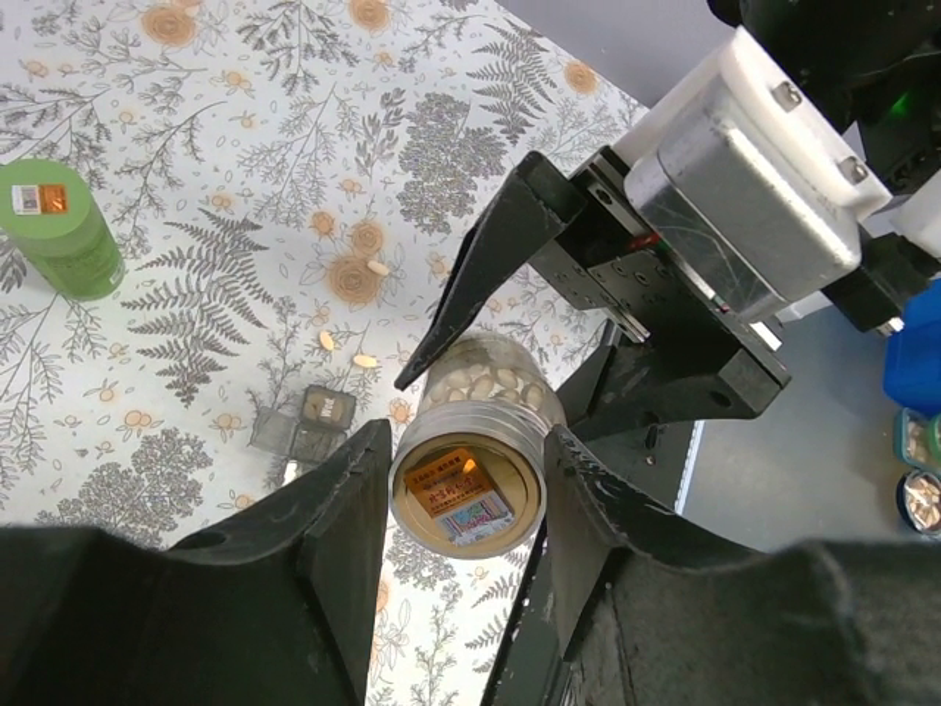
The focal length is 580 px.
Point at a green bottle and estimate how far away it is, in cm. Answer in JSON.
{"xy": [50, 216], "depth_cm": 31.8}
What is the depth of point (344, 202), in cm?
50.1
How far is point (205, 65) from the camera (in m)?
0.483
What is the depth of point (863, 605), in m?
0.032
